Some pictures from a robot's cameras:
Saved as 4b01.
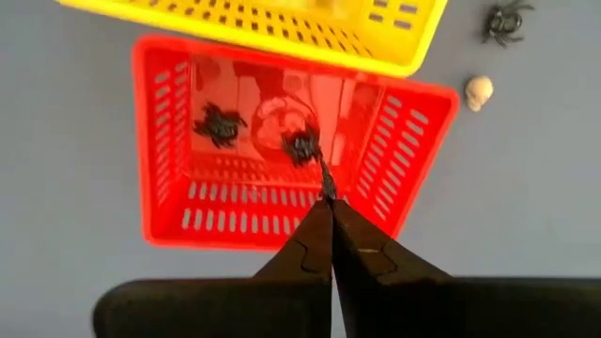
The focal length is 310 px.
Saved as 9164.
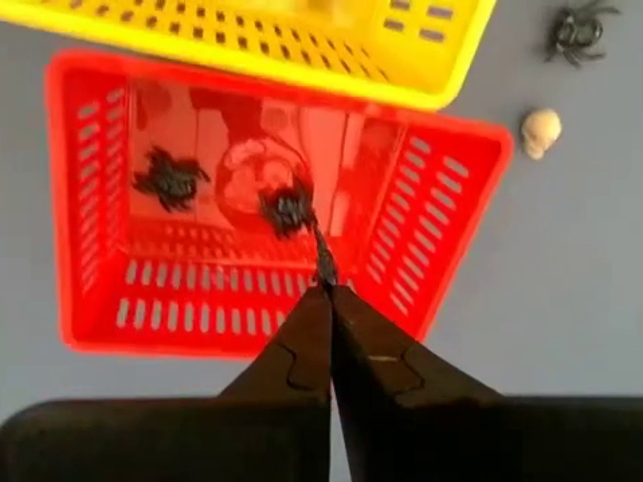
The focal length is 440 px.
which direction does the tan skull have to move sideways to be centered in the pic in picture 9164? left
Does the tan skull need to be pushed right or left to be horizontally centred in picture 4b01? left
